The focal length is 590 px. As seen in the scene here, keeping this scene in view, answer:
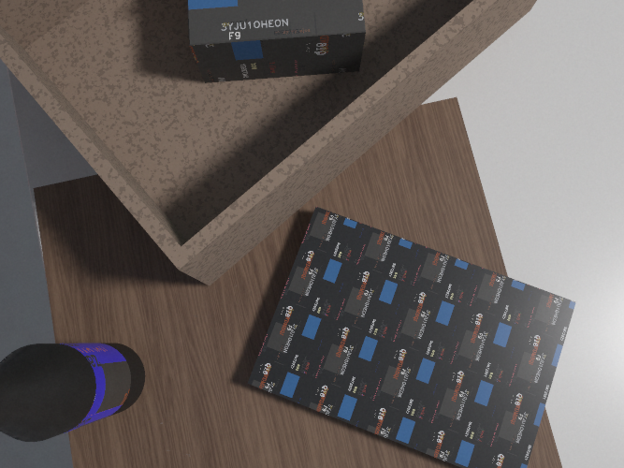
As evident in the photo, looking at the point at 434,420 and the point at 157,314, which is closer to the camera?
the point at 434,420

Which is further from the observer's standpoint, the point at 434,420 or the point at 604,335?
the point at 604,335

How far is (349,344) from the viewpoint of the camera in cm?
48.8

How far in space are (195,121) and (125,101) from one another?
0.069 metres

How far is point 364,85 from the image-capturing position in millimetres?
548

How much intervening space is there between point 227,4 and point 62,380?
1.041ft

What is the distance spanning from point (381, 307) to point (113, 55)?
34.2 centimetres

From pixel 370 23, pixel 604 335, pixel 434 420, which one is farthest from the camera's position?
pixel 370 23

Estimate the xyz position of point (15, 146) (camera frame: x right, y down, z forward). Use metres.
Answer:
(-0.695, -0.205, 1.374)

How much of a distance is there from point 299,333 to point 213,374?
8.5 centimetres

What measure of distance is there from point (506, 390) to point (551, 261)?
0.405ft

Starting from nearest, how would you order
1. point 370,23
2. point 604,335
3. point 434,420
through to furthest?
point 434,420, point 604,335, point 370,23

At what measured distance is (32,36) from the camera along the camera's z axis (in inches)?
21.64

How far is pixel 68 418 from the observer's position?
362 millimetres

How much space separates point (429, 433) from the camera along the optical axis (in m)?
0.475

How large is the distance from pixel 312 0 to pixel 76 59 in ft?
0.772

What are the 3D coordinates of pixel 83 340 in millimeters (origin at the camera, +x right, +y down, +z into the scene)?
(-199, 93, 510)

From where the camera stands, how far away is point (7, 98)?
4.577ft

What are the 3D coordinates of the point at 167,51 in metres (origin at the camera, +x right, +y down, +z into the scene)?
(-0.136, -0.173, 0.555)

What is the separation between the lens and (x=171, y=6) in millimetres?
563

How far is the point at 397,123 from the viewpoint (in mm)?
537

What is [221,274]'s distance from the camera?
515 millimetres
